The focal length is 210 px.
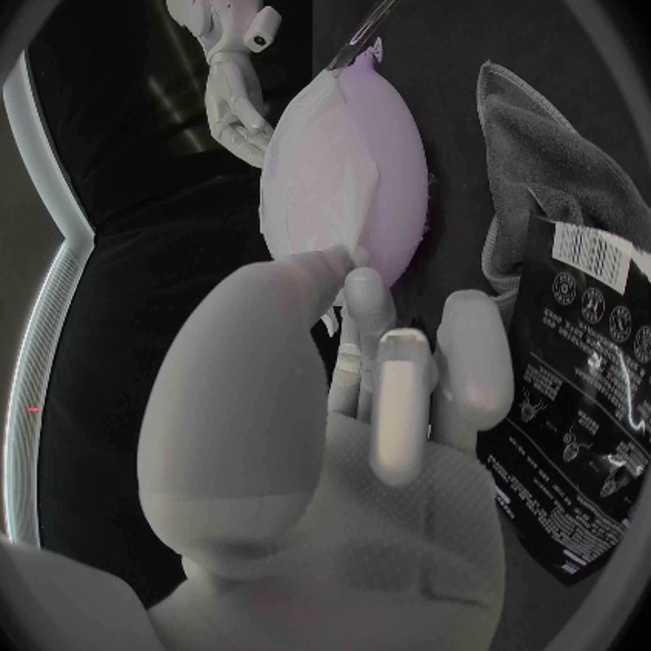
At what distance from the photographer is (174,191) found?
1029 millimetres

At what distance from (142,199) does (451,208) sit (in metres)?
1.65

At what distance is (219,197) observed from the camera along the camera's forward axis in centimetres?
100.9

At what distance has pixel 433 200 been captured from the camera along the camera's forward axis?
0.17 metres

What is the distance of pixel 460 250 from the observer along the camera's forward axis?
15.2cm

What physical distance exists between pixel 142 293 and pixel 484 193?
47.11 inches

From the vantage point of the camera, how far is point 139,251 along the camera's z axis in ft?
2.84

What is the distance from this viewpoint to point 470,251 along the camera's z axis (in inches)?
5.63

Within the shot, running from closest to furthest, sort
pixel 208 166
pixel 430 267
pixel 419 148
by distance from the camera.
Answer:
pixel 419 148
pixel 430 267
pixel 208 166

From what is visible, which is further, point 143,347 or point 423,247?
point 143,347

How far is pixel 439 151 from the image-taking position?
145 millimetres

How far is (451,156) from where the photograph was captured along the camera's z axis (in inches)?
5.28

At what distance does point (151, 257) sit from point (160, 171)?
478 millimetres

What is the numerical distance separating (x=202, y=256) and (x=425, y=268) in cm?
95.9

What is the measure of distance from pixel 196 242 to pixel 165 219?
36.3 centimetres

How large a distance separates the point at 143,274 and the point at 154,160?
0.58m

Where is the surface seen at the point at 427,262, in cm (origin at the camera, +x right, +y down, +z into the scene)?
(10.7, -5.3, 20.2)

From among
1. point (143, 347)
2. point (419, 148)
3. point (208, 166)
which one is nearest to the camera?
point (419, 148)

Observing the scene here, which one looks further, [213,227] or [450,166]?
[213,227]

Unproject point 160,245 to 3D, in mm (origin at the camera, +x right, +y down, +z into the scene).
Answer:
(-886, -345, 878)

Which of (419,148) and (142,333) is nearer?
(419,148)

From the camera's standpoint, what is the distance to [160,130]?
0.72 metres

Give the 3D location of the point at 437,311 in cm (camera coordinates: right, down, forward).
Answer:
(11.6, -1.1, 19.8)
